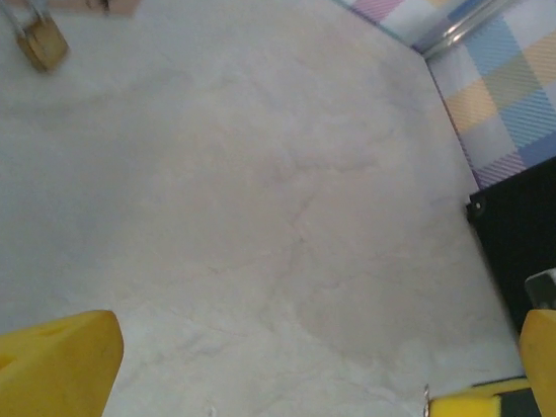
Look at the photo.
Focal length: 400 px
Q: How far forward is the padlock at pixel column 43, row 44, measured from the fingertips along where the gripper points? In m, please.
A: 0.202 metres.
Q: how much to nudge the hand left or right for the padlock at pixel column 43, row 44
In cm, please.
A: 17.9 centimetres to the left.
